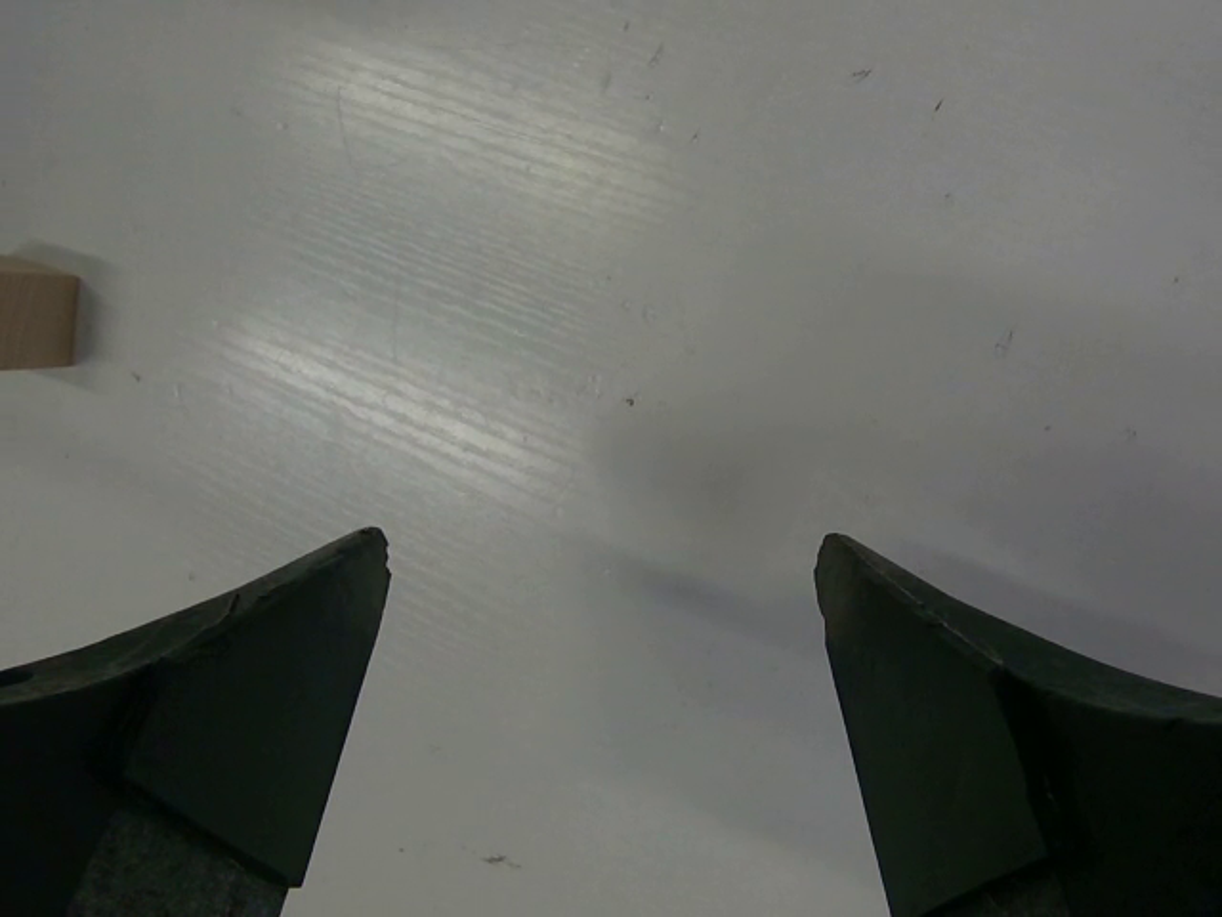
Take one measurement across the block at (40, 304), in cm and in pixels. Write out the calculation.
Real span ≈ 3.2 cm
Edge pixels: (40, 264), (40, 367)
Span in pixels = 367 - 264 = 103 px
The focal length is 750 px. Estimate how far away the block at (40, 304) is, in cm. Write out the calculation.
Depth = focal length * real span / span in pixels = 750 * 3.2 / 103 = 23.3 cm
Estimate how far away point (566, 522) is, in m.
0.22
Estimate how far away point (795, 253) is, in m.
0.19
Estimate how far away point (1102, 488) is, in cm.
18.4
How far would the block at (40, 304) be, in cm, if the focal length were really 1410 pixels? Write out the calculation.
Depth = focal length * real span / span in pixels = 1410 * 3.2 / 103 = 43.8 cm
